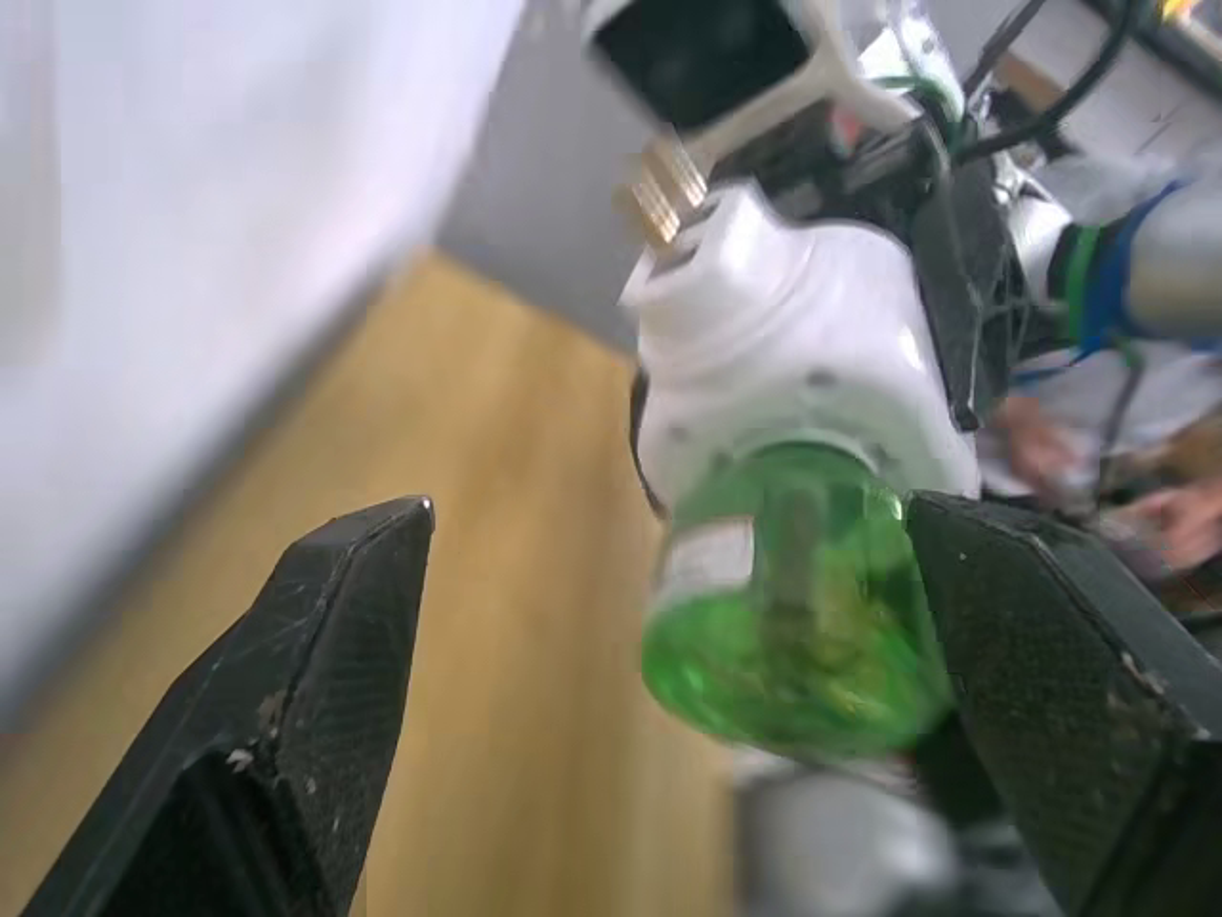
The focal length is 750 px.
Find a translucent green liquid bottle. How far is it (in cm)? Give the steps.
Location: (825, 673)
Edges: (740, 463), (816, 757)
Size in the image = √((816 − 740)² + (757 − 463)²) = 304 px
Real size ≈ 4.4 cm
Distance from the camera = focal length × real size ÷ size in the image = 750 × 4.4 ÷ 304 = 10.9 cm
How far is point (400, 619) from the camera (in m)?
0.088
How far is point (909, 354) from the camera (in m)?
0.120
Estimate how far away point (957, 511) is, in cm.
9.0
